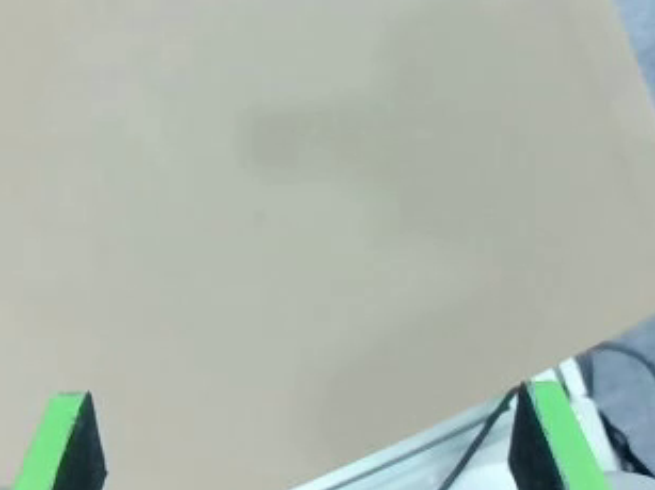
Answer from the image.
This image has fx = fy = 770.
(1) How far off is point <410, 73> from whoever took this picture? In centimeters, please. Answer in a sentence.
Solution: The camera sees point <410, 73> at a depth of 37.6 cm.
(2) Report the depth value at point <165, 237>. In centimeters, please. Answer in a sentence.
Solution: Point <165, 237> has a depth from the camera of 38.7 cm.
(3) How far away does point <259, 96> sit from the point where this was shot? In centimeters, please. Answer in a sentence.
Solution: Relative to the camera, point <259, 96> sits at a depth of 37.3 cm.
